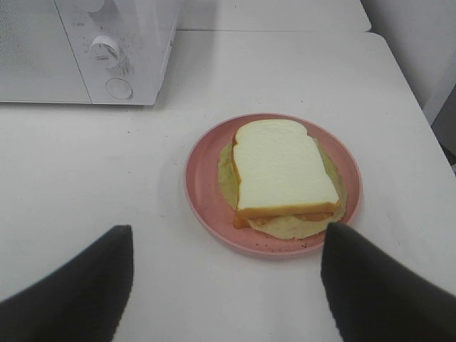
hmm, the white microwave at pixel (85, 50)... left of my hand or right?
Left.
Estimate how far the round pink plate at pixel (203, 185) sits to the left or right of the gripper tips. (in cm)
Left 2.4 cm.
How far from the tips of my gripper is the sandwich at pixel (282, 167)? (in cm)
Approx. 29.0 cm.
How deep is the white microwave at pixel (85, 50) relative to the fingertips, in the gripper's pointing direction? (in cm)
Approx. 38.1 cm.
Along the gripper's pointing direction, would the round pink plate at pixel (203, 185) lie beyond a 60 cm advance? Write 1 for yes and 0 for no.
0
